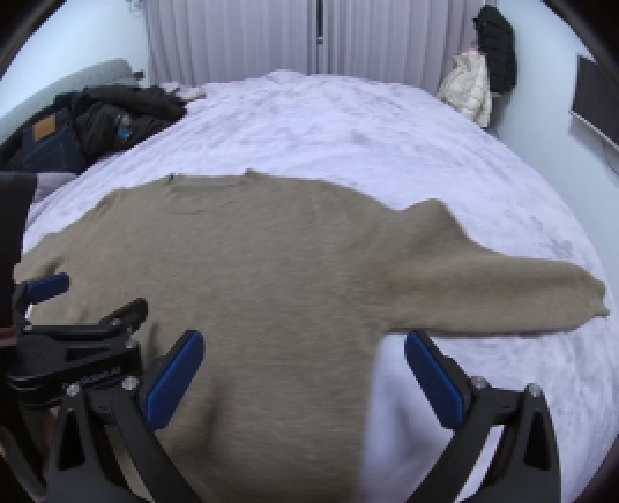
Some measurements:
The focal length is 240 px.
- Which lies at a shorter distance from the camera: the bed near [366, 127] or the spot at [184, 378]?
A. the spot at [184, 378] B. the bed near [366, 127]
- A.
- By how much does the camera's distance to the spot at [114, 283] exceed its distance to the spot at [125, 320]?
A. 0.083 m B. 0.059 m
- A.
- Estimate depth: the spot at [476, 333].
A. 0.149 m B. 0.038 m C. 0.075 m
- A.
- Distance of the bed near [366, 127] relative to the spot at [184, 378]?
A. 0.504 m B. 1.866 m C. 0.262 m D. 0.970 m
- A.
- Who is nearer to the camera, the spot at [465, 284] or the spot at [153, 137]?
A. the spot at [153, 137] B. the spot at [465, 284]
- B.
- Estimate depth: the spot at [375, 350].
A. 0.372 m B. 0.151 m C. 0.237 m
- B.
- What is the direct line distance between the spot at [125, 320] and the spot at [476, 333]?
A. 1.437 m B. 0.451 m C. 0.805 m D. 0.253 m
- D.
